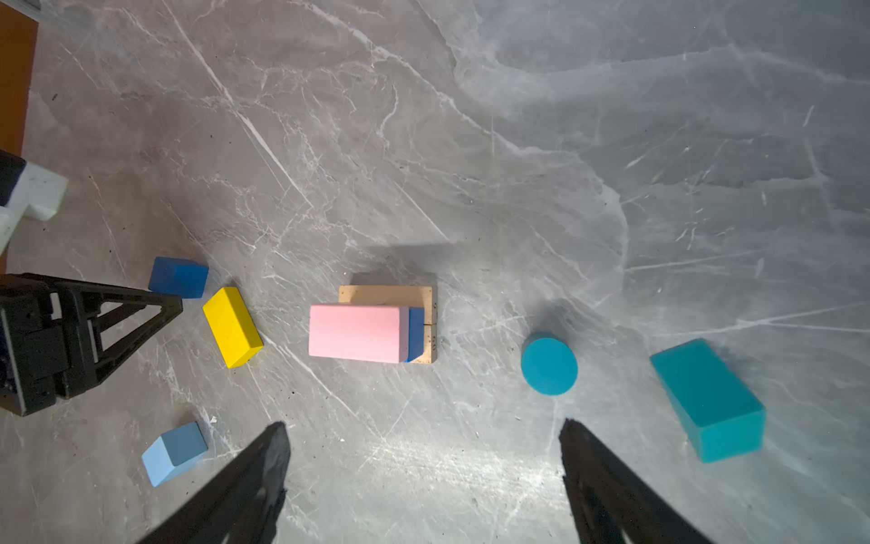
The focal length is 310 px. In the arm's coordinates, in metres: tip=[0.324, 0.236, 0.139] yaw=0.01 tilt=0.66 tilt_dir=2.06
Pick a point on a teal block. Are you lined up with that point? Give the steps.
Teal block: at (708, 400)
Going straight down, the gripper lands at: (482, 361)
Gap right in the image ≈ 0.118 m
Gap up in the image ≈ -0.008 m
Image right, in the arm's axes = (cos(yaw), sin(yaw)) = (cos(0.01), sin(0.01)) = (1.000, 0.010)
Image up, in the arm's axes = (-sin(yaw), cos(yaw)) = (-0.010, 1.000)
Move = gap right * image right + gap up * image up = 0.118 * (1.000, 0.010) + (-0.008) * (-0.010, 1.000) = (0.118, -0.007) m
New position = tip + move = (0.324, 0.236) + (0.118, -0.007) = (0.442, 0.229) m
Length of the move = sqrt(0.118^2 + (-0.007)^2) = 0.118 m
Lined up (within 0.02 m)? 0.118 >= 0.02, so no
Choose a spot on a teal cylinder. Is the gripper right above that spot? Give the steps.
Teal cylinder: at (549, 363)
Going straight down, the gripper lands at: (482, 361)
Gap right in the image ≈ 0.042 m
Gap up in the image ≈ 0.006 m
Image right, in the arm's axes = (cos(yaw), sin(yaw)) = (cos(0.01), sin(0.01)) = (1.000, 0.010)
Image up, in the arm's axes = (-sin(yaw), cos(yaw)) = (-0.010, 1.000)
Move = gap right * image right + gap up * image up = 0.042 * (1.000, 0.010) + 0.006 * (-0.010, 1.000) = (0.042, 0.006) m
New position = tip + move = (0.324, 0.236) + (0.042, 0.006) = (0.366, 0.242) m
Length of the move = sqrt(0.042^2 + 0.006^2) = 0.042 m
Lined up (within 0.02 m)? 0.042 >= 0.02, so no
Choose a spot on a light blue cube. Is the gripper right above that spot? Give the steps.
Light blue cube: at (173, 452)
Going straight down, the gripper lands at: (482, 361)
Gap right in the image ≈ -0.257 m
Gap up in the image ≈ -0.080 m
Image right, in the arm's axes = (cos(yaw), sin(yaw)) = (cos(0.01), sin(0.01)) = (1.000, 0.010)
Image up, in the arm's axes = (-sin(yaw), cos(yaw)) = (-0.010, 1.000)
Move = gap right * image right + gap up * image up = -0.257 * (1.000, 0.010) + (-0.080) * (-0.010, 1.000) = (-0.256, -0.083) m
New position = tip + move = (0.324, 0.236) + (-0.256, -0.083) = (0.068, 0.153) m
Length of the move = sqrt((-0.256)^2 + (-0.083)^2) = 0.269 m
Lined up (within 0.02 m)? 0.269 >= 0.02, so no
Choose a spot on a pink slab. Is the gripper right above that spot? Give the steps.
Pink slab: at (359, 332)
Going straight down, the gripper lands at: (482, 361)
Gap right in the image ≈ -0.061 m
Gap up in the image ≈ 0.023 m
Image right, in the arm's axes = (cos(yaw), sin(yaw)) = (cos(0.01), sin(0.01)) = (1.000, 0.010)
Image up, in the arm's axes = (-sin(yaw), cos(yaw)) = (-0.010, 1.000)
Move = gap right * image right + gap up * image up = -0.061 * (1.000, 0.010) + 0.023 * (-0.010, 1.000) = (-0.061, 0.022) m
New position = tip + move = (0.324, 0.236) + (-0.061, 0.022) = (0.263, 0.258) m
Length of the move = sqrt((-0.061)^2 + 0.022^2) = 0.065 m
Lined up (within 0.02 m)? 0.065 >= 0.02, so no
